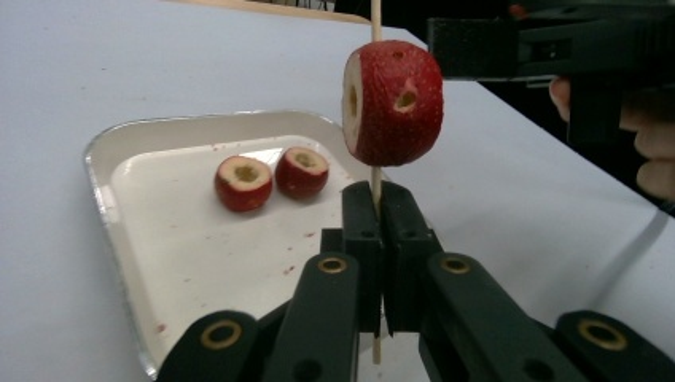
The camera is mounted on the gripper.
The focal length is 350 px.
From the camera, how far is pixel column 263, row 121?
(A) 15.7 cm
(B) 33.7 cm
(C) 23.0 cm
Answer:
(C)
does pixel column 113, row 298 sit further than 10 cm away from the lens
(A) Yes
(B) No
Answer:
(A)
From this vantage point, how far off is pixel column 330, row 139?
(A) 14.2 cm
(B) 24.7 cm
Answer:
(B)
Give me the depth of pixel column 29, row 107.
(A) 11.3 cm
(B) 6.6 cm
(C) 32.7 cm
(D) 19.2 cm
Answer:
(D)
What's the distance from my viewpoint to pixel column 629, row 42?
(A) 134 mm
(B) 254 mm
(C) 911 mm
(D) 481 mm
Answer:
(A)
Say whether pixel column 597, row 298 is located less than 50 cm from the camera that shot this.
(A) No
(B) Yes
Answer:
(B)
